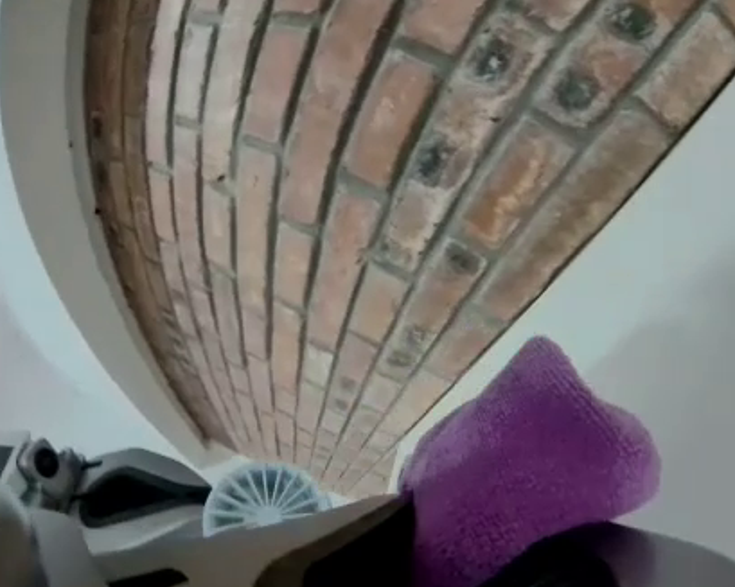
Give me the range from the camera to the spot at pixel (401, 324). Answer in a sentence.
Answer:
I'd say 13.4 inches.
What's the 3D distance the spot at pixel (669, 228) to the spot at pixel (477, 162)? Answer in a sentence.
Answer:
That's roughly 6.2 inches.
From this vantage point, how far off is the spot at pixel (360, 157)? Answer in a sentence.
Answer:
The camera is 9.9 inches from the spot at pixel (360, 157).
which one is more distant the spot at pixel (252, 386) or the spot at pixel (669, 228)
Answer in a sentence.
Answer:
The spot at pixel (252, 386) lies farther out.
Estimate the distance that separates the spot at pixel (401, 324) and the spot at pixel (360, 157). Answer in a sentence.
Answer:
My estimate is 7.6 inches.
